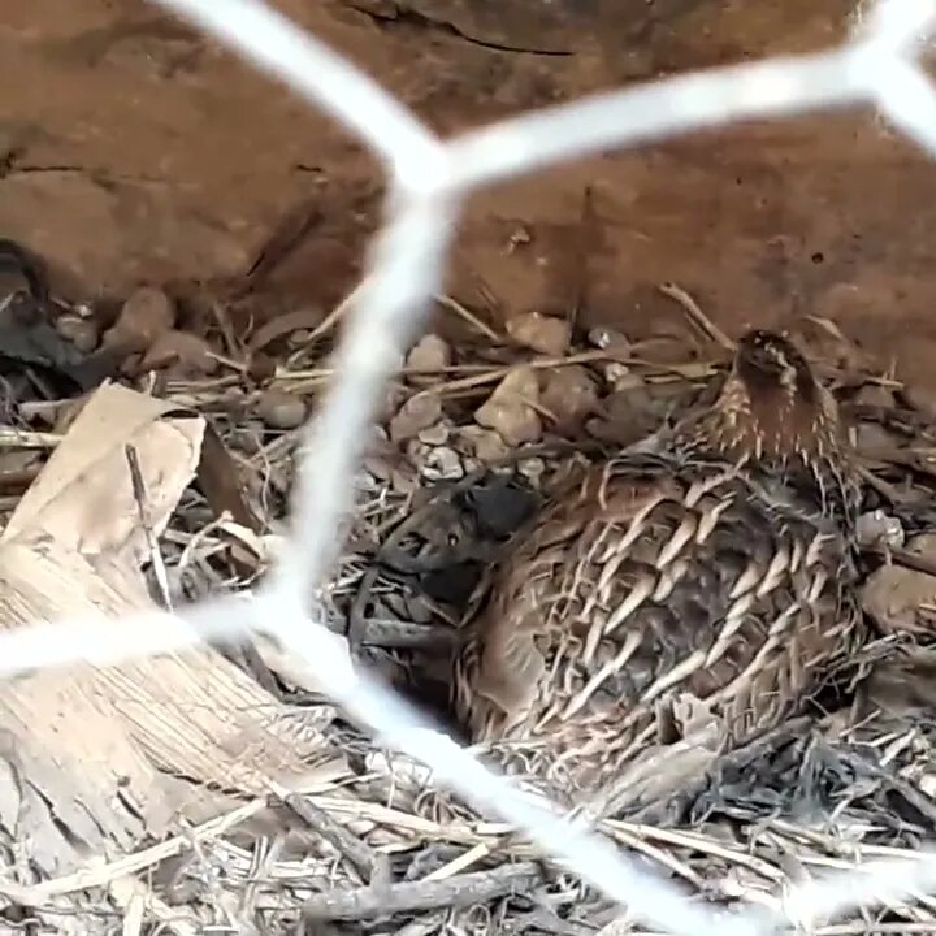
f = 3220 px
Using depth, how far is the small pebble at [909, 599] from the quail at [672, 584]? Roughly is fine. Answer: About 9 centimeters
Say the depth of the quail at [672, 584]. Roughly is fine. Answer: About 82 centimeters
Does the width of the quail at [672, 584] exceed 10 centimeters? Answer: No
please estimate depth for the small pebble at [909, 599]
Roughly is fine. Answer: About 89 centimeters
